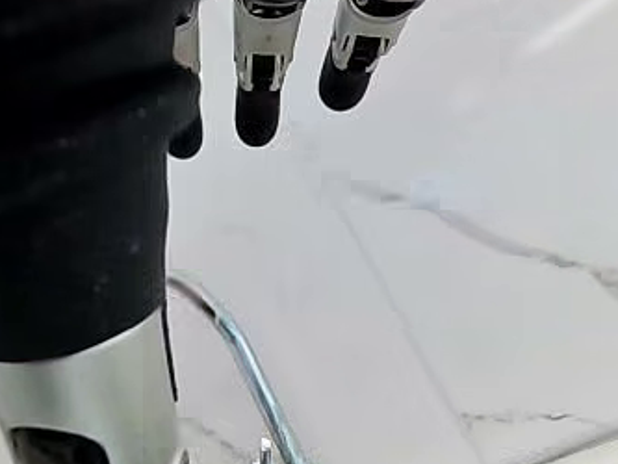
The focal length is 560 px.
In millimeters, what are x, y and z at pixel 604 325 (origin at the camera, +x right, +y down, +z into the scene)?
(225, 77, 490)

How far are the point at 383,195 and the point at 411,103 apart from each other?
3.26 inches

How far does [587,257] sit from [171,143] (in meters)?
0.412

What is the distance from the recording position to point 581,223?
51.5 centimetres

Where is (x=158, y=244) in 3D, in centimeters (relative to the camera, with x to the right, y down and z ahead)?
(-1.8, 0.1, 6.8)

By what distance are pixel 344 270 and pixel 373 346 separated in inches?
3.12

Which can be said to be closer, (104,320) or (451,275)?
(104,320)

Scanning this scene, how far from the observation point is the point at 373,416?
0.535m

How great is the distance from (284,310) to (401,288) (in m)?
0.116

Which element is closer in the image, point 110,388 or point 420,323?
point 110,388

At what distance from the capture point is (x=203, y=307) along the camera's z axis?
0.604 m

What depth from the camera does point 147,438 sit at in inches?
2.95

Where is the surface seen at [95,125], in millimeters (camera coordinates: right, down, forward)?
(-19, -10, 51)

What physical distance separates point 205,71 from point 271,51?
0.475 metres

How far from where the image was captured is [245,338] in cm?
58.7

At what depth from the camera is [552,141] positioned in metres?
0.532

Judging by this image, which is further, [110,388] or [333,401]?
[333,401]

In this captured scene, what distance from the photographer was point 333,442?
54.4cm

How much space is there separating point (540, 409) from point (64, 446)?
1.612ft

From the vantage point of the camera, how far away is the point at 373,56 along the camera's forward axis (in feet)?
0.619

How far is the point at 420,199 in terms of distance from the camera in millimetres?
553
